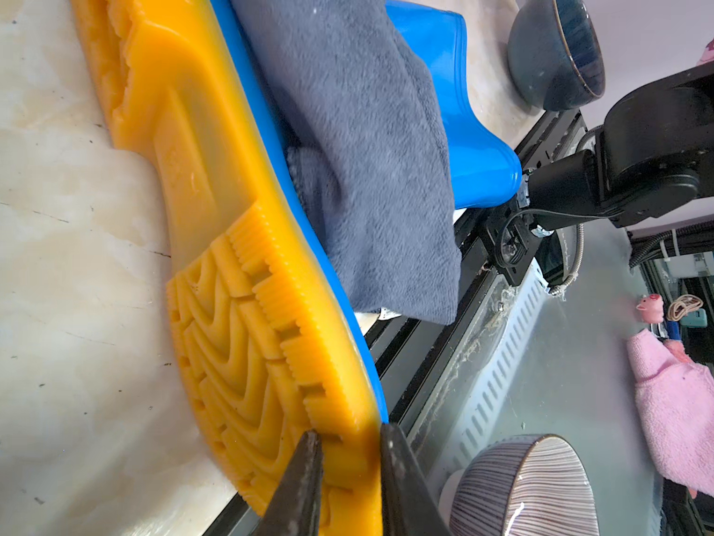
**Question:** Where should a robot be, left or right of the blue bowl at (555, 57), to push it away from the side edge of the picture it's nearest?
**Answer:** right

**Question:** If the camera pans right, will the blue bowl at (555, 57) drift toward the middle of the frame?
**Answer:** yes

